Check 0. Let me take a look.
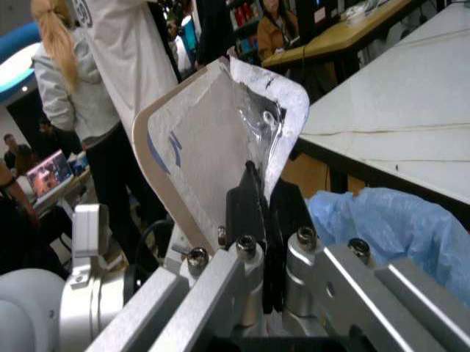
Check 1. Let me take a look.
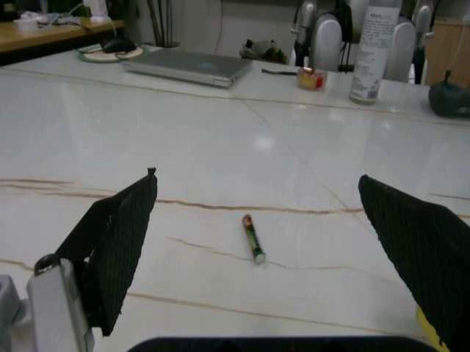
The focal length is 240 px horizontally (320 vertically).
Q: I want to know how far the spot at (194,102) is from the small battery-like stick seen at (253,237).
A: 30.5 centimetres
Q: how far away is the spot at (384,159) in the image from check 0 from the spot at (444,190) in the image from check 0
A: 9.0 centimetres
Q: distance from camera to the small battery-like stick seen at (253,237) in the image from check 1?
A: 21.4 centimetres
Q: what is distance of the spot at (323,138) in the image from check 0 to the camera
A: 50.3 centimetres
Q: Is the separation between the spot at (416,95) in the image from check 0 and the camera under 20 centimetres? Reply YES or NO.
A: NO
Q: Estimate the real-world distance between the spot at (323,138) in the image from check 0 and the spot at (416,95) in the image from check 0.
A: 17.7 centimetres
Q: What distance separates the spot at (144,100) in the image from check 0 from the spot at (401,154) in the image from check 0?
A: 97.0 centimetres
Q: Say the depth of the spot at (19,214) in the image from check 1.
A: 24.3 centimetres
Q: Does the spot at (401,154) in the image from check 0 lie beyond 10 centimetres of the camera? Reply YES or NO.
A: YES
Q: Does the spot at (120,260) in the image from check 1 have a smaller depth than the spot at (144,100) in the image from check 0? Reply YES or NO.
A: YES
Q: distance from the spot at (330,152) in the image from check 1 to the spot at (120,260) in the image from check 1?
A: 31.4 centimetres
